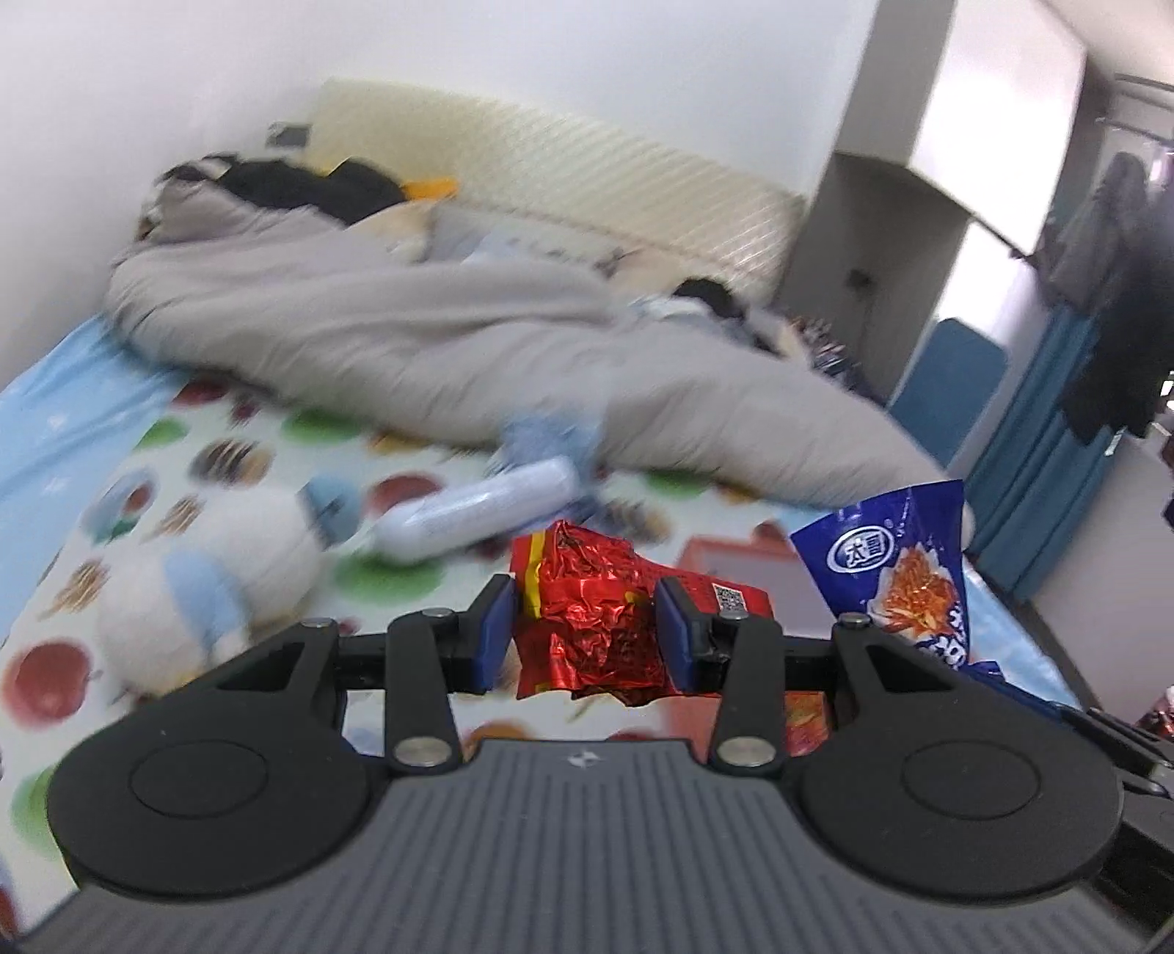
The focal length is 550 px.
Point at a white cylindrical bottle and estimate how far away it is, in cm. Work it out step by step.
Location: (434, 525)
Edge pixels: (467, 485), (485, 538)
Apparent span = sqrt((485 - 467)^2 + (538 - 485)^2) = 56 px
Real span: about 5.5 cm
Distance from the camera = focal length * real span / apparent span = 550 * 5.5 / 56 = 54.0 cm
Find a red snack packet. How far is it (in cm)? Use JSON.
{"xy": [585, 637], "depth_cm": 13.5}
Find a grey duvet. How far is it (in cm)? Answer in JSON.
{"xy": [291, 303], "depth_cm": 62.2}
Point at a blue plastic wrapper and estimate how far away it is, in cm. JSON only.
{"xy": [886, 558], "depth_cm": 18.8}
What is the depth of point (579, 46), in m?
1.51
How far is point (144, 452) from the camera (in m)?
0.50
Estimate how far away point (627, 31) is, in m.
1.49
